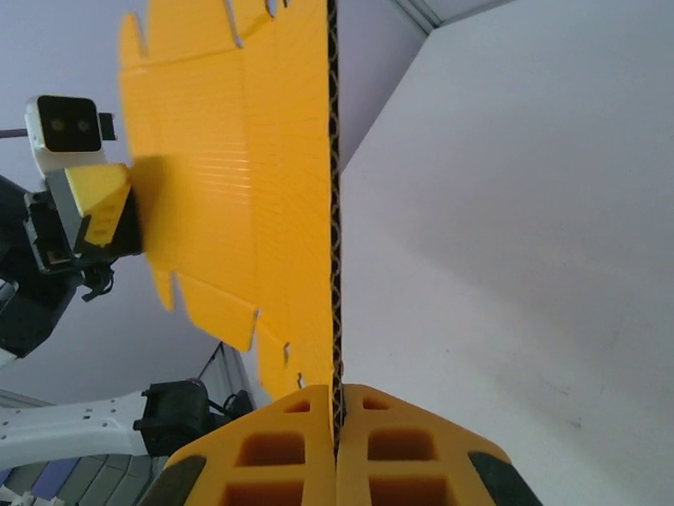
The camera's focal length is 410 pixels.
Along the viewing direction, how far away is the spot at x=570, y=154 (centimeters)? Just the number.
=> 37.8
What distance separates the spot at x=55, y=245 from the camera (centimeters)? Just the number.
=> 25.4
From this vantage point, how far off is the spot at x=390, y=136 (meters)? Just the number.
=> 0.707
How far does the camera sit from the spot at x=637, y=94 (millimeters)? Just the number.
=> 353
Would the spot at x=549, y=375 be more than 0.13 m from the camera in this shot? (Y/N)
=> Y.
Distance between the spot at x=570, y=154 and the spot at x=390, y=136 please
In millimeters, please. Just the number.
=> 369
